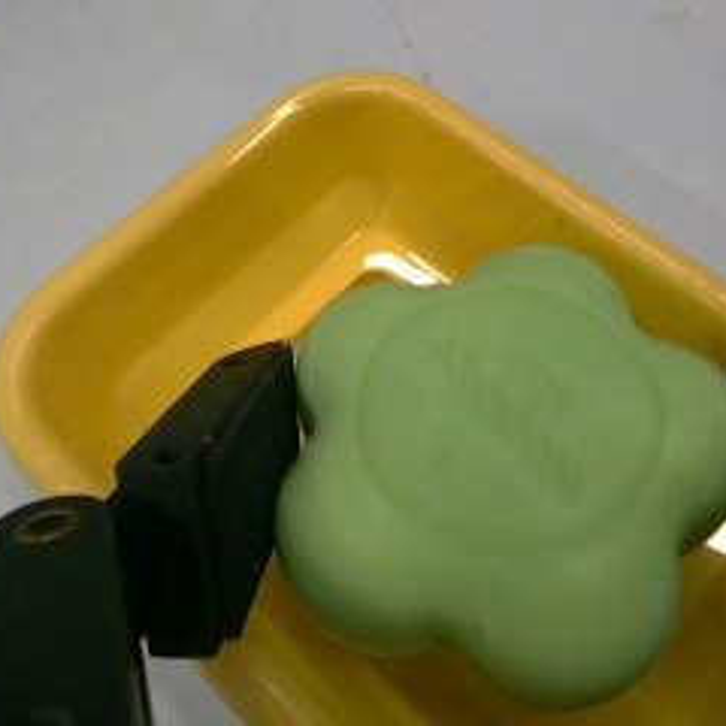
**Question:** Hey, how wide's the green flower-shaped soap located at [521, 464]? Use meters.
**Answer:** 0.051

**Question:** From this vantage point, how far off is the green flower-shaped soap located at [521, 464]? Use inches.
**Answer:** 2.8

